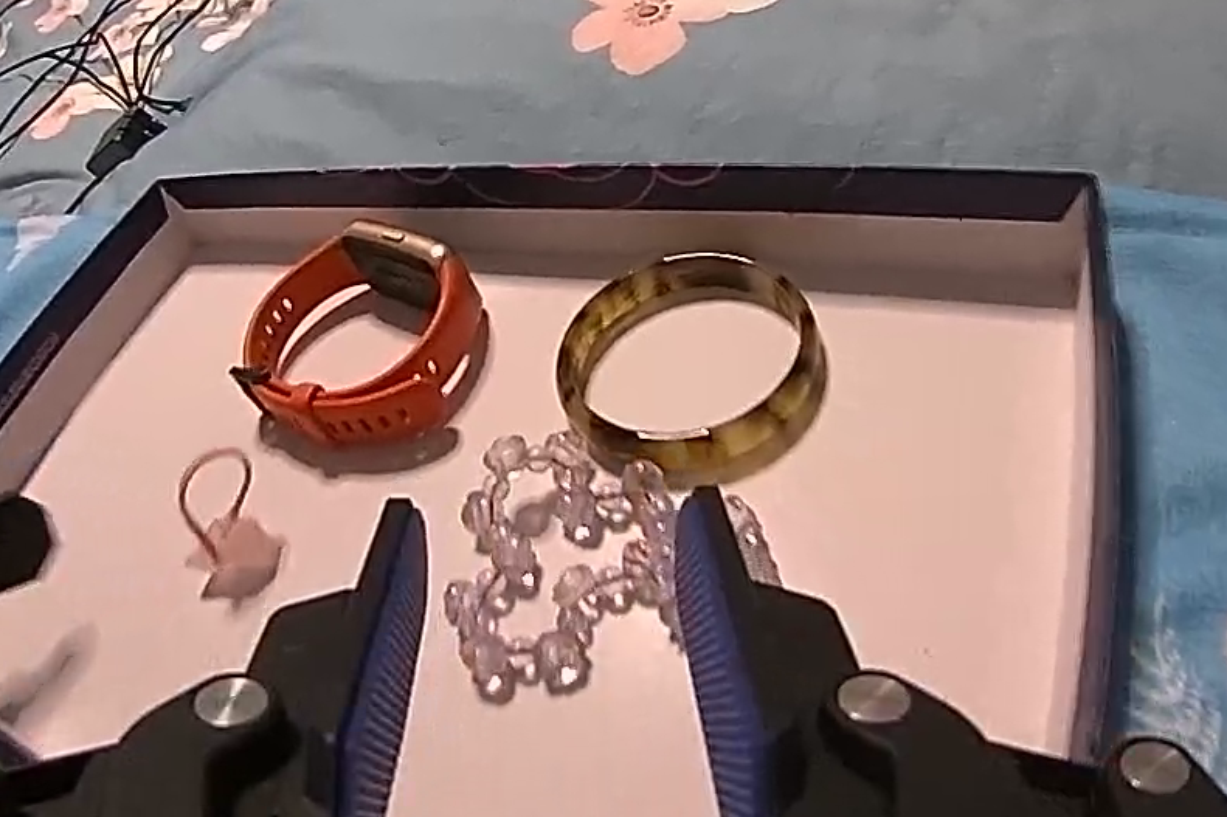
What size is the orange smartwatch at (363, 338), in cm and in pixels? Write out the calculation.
Actual size ≈ 6.2 cm
Edges: (312, 442), (416, 234)
Size in the image = √((416 - 312)² + (442 - 234)²) = 233 px
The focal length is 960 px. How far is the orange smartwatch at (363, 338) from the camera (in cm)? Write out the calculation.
Distance from the camera = focal length × actual size / size in the image = 960 × 6.2 / 233 = 25.5 cm
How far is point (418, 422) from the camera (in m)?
0.233
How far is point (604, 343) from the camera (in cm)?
23.7
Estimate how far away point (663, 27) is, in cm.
46.2
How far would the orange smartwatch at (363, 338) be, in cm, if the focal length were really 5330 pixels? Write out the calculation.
Distance from the camera = focal length × actual size / size in the image = 5330 × 6.2 / 233 = 141.8 cm
